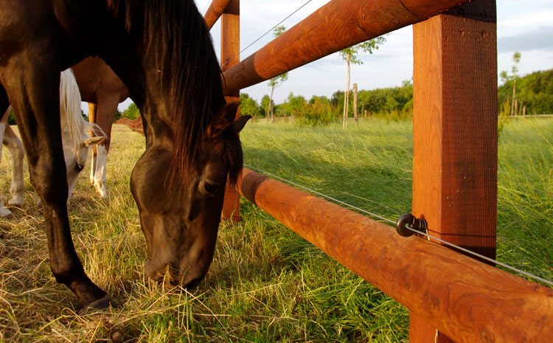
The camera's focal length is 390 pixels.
the black insulator at column 411, row 224 span across - 0.038 m
the black insulator at column 411, row 224 distance from lens - 0.685 m
